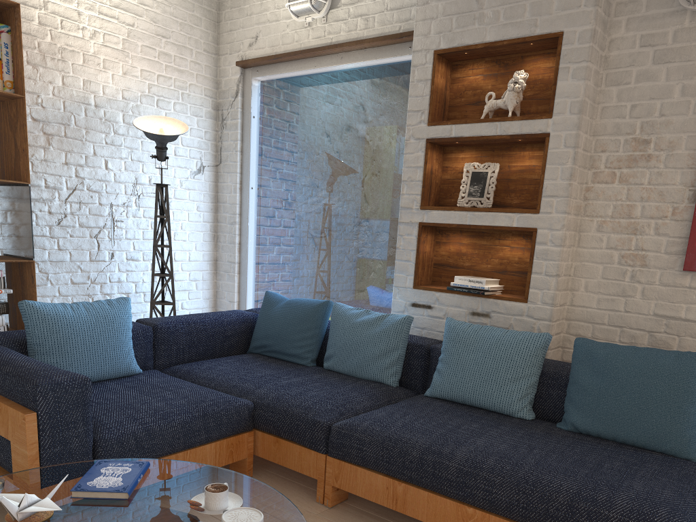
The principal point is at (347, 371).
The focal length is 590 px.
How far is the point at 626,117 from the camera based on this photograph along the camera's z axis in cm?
277

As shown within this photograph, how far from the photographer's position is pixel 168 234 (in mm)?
3850

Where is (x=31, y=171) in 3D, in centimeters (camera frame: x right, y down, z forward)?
(-187, -118, 350)

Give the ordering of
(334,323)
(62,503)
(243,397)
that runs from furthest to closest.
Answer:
(334,323) > (243,397) > (62,503)

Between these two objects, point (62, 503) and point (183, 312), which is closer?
point (62, 503)

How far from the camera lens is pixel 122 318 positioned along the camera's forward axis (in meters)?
2.89

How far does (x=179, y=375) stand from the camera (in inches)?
125

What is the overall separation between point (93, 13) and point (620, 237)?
3.33 meters

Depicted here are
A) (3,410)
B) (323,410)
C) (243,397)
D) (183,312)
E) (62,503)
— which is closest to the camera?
(62,503)

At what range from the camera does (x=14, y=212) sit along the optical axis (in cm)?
326

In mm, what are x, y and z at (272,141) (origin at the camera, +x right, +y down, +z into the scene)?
(-542, -1658, 4275)

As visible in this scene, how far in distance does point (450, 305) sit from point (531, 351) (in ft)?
2.43

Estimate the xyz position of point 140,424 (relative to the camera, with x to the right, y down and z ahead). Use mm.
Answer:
(-826, 211, 2357)

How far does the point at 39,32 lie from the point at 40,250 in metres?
1.22

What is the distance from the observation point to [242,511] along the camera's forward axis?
1.43 metres

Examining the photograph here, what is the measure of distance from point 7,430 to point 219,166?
3026 millimetres

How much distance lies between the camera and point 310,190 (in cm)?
412

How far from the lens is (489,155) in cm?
320

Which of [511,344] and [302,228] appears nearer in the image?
[511,344]

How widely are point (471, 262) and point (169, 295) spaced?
7.52 ft

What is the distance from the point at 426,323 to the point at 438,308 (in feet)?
0.39

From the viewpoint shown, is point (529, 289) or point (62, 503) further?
point (529, 289)

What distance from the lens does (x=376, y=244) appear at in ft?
12.6
